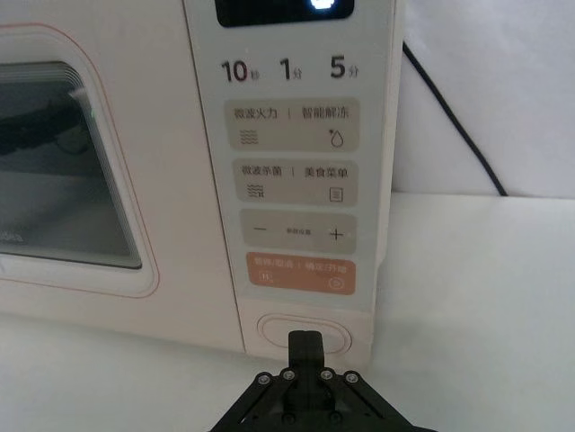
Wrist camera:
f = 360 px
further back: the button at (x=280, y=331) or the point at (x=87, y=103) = The button at (x=280, y=331).
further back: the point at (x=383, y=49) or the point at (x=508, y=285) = The point at (x=508, y=285).
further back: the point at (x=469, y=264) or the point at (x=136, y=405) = The point at (x=469, y=264).
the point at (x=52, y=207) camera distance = 22.2 centimeters.
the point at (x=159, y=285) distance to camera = 22.3 centimeters.
